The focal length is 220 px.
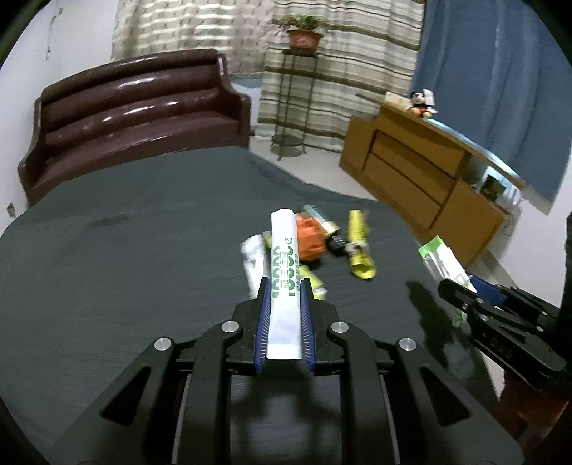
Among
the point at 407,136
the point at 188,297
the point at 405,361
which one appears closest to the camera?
the point at 405,361

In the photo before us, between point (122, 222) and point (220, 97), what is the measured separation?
186.9cm

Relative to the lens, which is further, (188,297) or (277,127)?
(277,127)

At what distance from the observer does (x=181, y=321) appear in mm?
163

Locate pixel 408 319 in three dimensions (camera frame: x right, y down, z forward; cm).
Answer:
(12.3, 8.9, 18.8)

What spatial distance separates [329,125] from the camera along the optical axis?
1.93 metres

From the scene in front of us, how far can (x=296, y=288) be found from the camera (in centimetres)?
12.3

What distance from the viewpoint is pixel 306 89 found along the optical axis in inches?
66.53

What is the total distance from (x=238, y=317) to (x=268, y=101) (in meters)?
2.26

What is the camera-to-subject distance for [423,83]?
3.965 ft

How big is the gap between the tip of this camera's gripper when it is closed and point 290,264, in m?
0.01

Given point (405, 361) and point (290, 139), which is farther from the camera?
point (290, 139)

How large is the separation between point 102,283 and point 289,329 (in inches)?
8.06

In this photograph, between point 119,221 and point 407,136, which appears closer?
point 119,221

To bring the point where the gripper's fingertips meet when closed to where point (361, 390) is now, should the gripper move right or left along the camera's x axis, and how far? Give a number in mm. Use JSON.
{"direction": "right", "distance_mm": 21}

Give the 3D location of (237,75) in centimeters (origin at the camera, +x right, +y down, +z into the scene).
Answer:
(-49.3, -153.9, 174.4)

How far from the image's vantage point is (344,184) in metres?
1.63

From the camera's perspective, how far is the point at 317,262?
0.23m

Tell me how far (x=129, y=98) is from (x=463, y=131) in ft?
8.61

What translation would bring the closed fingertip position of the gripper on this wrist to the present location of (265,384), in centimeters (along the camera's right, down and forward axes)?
(-1.6, 7.9, 0.6)

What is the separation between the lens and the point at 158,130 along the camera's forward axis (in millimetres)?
1291

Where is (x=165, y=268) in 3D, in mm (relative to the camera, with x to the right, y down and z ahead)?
(-124, 37, 199)

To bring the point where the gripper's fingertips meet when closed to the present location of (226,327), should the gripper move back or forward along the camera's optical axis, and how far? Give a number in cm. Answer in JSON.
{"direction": "back", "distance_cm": 5.5}

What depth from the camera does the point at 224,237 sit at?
0.24 meters

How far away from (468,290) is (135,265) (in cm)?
31.3

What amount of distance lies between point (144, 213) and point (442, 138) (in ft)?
4.12

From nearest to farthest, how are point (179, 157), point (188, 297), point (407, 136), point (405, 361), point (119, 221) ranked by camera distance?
point (405, 361) < point (188, 297) < point (119, 221) < point (179, 157) < point (407, 136)
